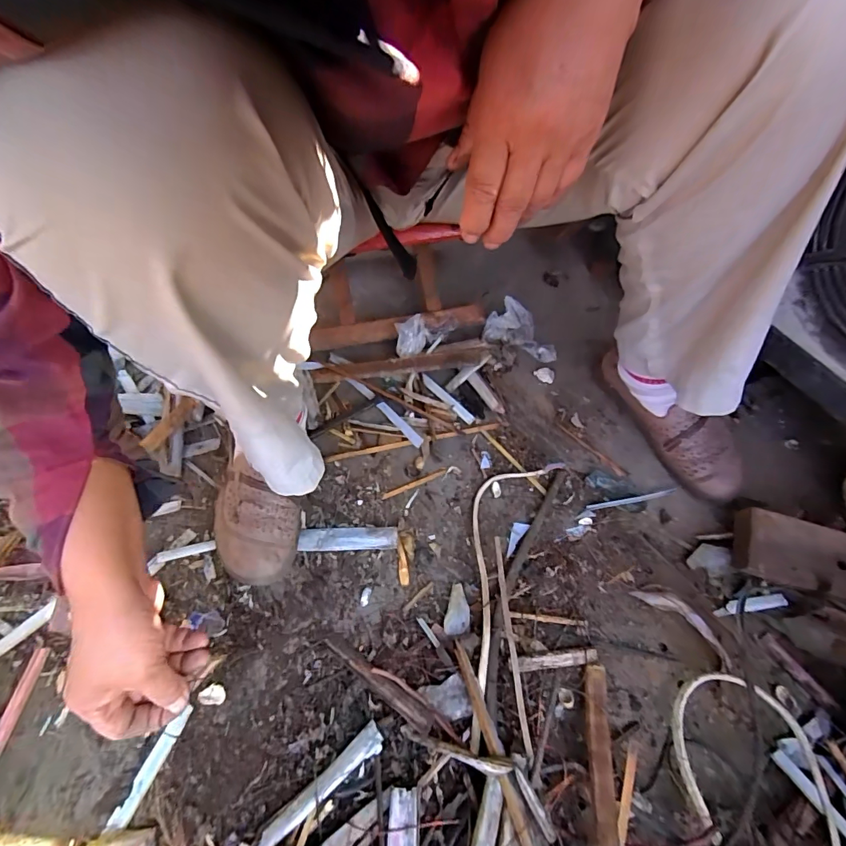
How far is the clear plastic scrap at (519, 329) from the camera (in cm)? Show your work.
Endpoints: (483, 326), (556, 354)
True size: about 11.6 cm
Size in pixels = sqrt((556 - 483)^2 + (354 - 326)^2) = 78 px
Focal length: about 440 px
Depth = focal length * true size / size in pixels = 440 * 11.6 / 78 = 65.4 cm
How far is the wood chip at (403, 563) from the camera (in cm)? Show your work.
Endpoints: (400, 538), (404, 587)
True size: about 5.3 cm
Size in pixels = sqrt((404 - 400)^2 + (587 - 538)^2) = 49 px
Depth = focal length * true size / size in pixels = 440 * 5.3 / 49 = 47.6 cm
